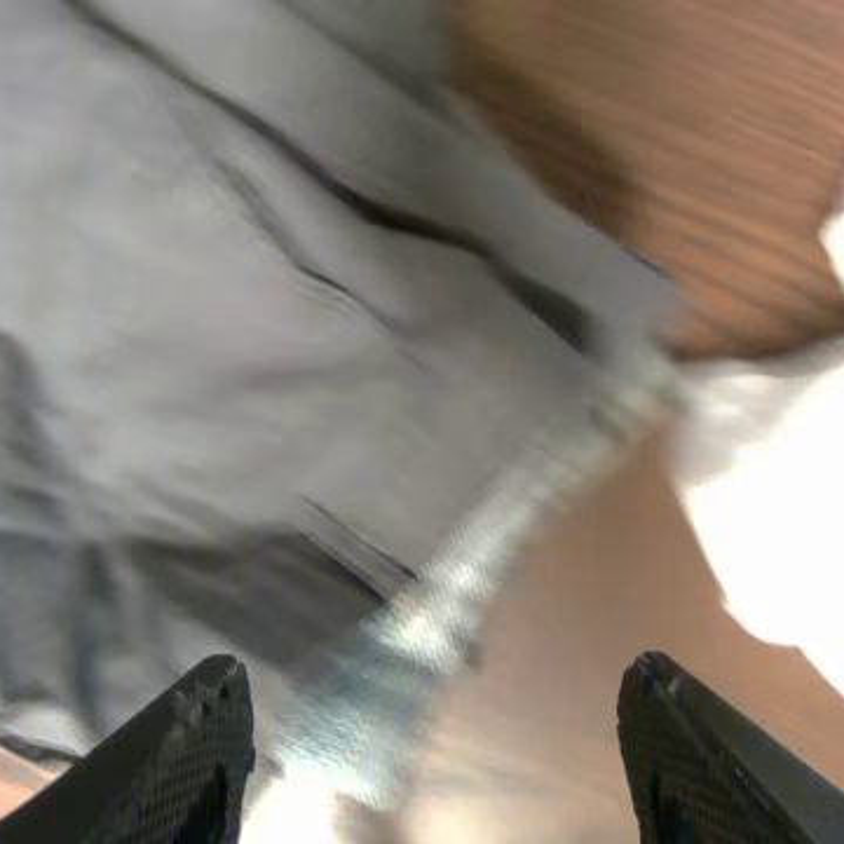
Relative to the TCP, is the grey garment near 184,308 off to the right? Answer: No
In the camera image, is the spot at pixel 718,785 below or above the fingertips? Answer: In the camera image, the spot at pixel 718,785 is below the fingertips.
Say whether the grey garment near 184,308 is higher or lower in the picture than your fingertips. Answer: In the picture, the grey garment near 184,308 appears higher than the fingertips.
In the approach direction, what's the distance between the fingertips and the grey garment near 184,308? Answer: That'd be 16.6 cm.
